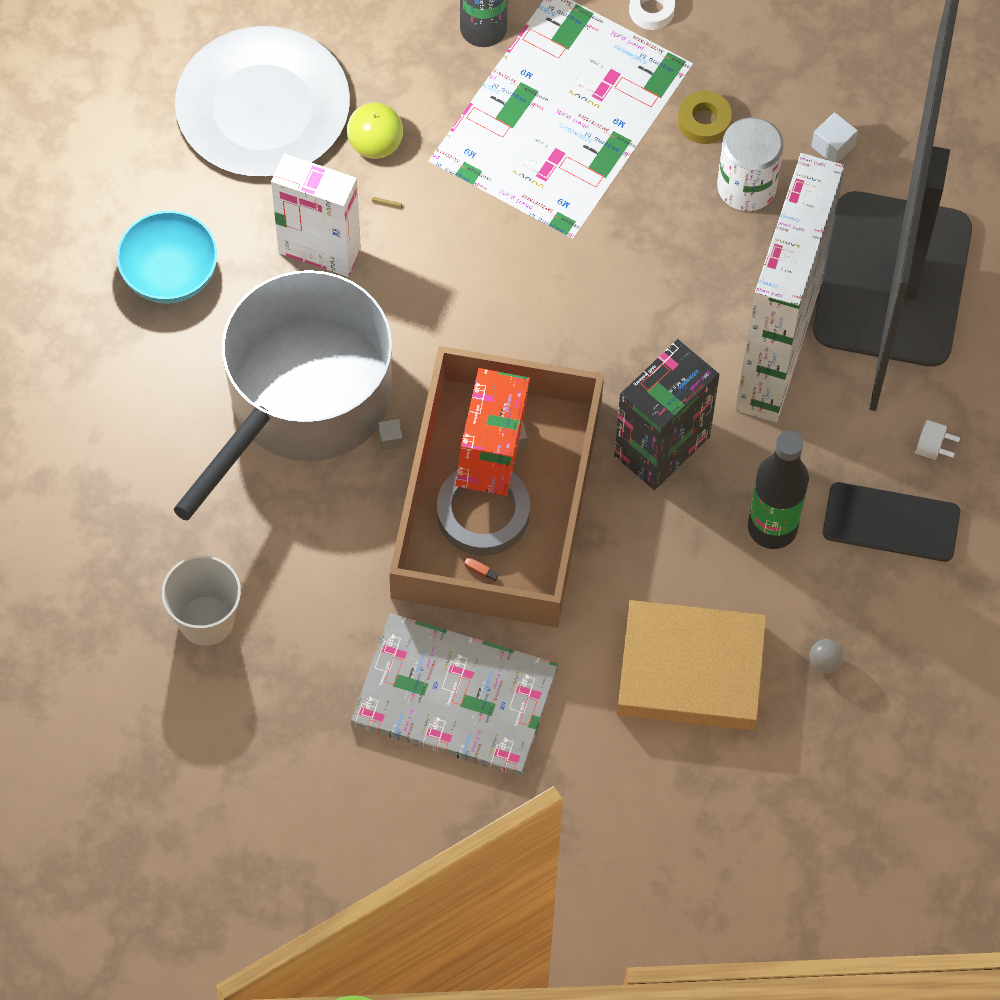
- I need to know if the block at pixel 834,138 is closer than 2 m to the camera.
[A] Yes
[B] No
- [B]
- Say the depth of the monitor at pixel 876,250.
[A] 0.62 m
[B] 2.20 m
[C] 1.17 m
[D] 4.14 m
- [D]
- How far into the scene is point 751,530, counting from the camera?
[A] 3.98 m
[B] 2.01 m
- [A]
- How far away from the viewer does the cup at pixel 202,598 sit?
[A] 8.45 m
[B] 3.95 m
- [B]
